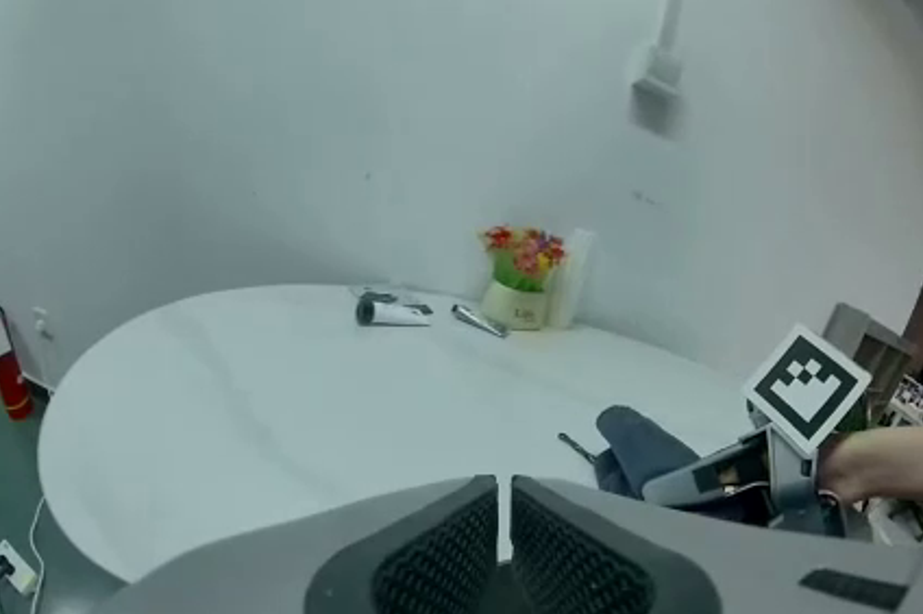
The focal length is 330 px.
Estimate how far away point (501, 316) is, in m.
0.625
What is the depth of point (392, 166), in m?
0.604
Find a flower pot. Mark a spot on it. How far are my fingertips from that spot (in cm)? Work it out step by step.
Where the fingertips would meet: pixel (522, 464), depth ≈ 11.0 cm
Flower pot: pixel (508, 308), depth ≈ 62.0 cm
Forward = object depth − fingertip depth = 62.0 − 11.0 = 51.0 cm
Right of the fingertips ≈ 0.8 cm
Down from the fingertips ≈ -6.4 cm
Straight-line distance = √(forward² + right² + down²) = √(51.0² + 0.8² + (-6.4)²) = 51.4 cm
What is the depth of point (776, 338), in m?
0.897
